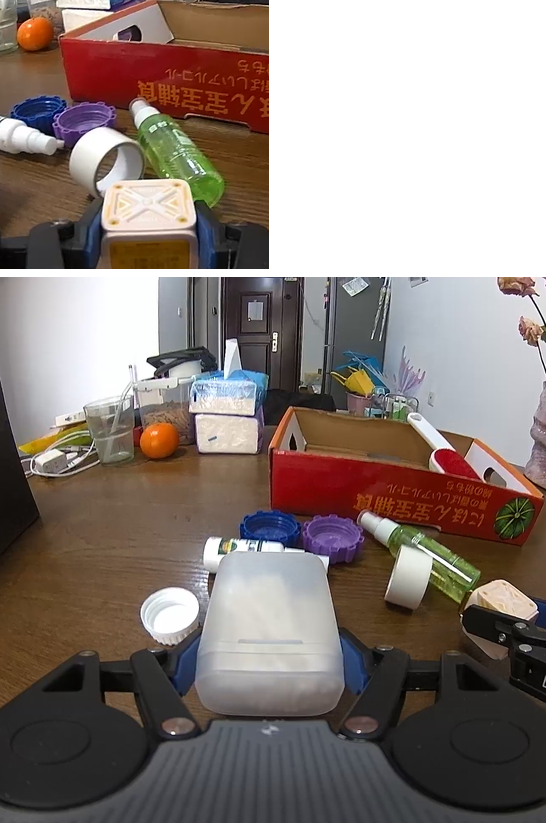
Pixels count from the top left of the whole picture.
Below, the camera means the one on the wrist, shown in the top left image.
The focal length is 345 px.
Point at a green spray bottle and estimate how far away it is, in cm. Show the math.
Pixel: (176, 153)
Opposite edges: (154, 170), (190, 139)
Apparent size = √((190 − 154)² + (170 − 139)²) = 48 px
True size ≈ 3.1 cm
Distance from the camera = focal length × true size ÷ apparent size = 345 × 3.1 ÷ 48 = 22.3 cm
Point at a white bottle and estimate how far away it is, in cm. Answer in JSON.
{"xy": [15, 137], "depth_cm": 26.4}
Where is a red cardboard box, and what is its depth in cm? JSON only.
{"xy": [241, 93], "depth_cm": 26.9}
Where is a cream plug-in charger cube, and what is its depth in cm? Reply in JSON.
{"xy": [149, 232], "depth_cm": 11.1}
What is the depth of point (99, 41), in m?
0.307
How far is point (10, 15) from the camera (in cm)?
55.8
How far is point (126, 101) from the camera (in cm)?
32.7
